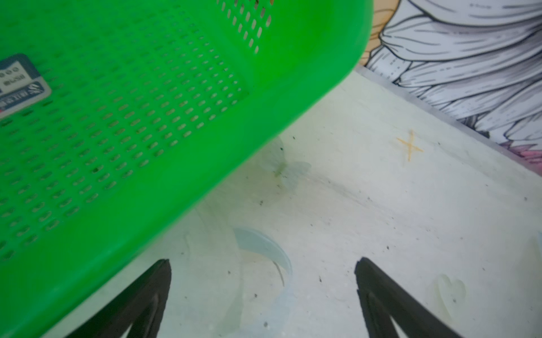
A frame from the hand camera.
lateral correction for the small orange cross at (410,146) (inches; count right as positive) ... 6.3
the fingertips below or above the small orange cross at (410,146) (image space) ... below
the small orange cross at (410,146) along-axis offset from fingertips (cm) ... 12.6
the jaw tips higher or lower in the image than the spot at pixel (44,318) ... higher
